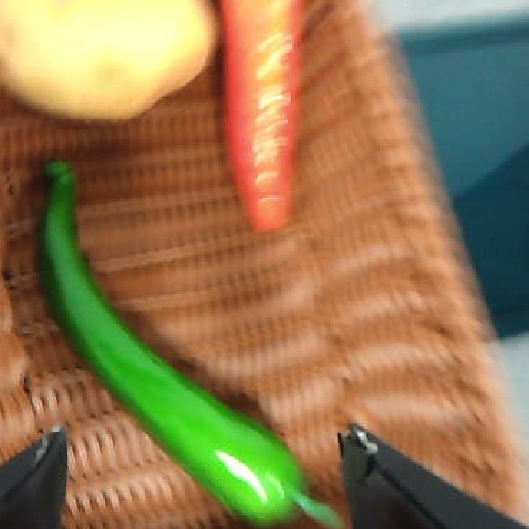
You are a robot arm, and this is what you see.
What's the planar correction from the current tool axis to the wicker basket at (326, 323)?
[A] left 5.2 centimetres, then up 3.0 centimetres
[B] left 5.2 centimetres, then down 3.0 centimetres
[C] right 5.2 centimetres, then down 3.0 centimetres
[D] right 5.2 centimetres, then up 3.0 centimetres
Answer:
[C]
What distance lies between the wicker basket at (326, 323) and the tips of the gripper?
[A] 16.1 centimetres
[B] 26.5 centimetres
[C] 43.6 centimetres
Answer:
[A]
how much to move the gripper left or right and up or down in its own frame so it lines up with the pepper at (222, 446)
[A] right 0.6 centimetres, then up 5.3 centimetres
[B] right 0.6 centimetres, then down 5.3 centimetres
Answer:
[B]
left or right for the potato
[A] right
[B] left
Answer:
[B]
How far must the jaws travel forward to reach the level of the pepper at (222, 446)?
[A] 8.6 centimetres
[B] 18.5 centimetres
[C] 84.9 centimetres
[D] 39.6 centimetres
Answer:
[A]
